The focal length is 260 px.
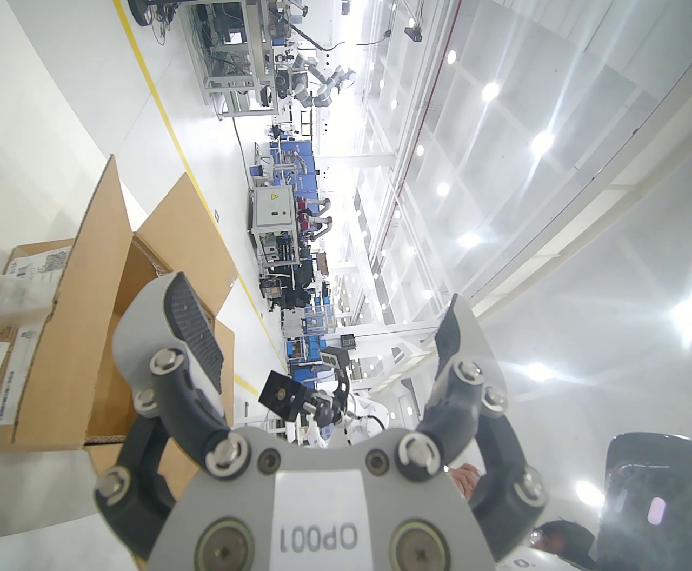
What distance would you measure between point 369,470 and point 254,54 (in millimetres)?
3494

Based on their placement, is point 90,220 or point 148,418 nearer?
point 148,418

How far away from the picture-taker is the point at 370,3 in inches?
201.96

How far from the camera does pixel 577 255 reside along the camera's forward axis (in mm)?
2794

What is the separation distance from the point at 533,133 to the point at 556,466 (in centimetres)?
422.2

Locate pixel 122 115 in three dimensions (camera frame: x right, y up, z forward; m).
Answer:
(-1.150, 0.934, 1.343)

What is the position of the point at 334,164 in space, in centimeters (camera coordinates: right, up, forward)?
(13.2, 307.0, 657.7)

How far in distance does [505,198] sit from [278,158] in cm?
456.1

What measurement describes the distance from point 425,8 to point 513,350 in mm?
6020

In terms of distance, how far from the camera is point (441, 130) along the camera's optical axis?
4.967 meters

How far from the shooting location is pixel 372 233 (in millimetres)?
7248

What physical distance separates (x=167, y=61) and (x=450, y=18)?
4.759 meters

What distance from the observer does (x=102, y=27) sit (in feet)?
3.752

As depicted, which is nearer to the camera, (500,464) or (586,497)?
(500,464)

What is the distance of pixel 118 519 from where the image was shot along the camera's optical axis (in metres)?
0.063

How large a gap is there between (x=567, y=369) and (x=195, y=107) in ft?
16.410

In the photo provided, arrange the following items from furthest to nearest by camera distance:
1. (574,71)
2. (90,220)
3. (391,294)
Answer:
1. (391,294)
2. (574,71)
3. (90,220)

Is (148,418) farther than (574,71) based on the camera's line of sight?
No

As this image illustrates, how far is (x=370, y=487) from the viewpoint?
62 millimetres

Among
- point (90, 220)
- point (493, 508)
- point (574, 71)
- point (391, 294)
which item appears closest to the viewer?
point (493, 508)

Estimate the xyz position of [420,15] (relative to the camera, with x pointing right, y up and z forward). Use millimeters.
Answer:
(1657, 4896, 4353)

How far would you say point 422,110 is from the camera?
5155 millimetres

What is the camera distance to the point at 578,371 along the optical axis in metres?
2.768
